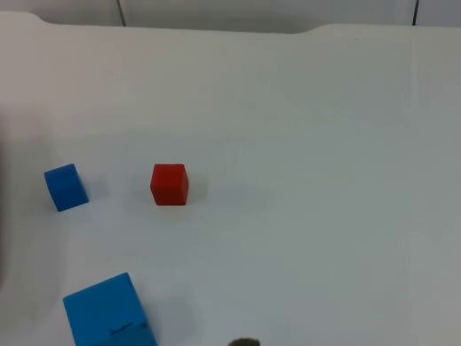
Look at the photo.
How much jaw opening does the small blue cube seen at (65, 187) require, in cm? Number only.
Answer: 3.1
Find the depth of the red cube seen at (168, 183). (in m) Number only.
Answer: 0.503
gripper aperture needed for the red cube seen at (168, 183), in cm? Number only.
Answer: 3.6
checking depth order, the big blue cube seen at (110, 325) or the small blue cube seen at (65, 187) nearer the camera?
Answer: big blue cube
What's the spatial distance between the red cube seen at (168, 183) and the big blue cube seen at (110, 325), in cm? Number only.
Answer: 16.2
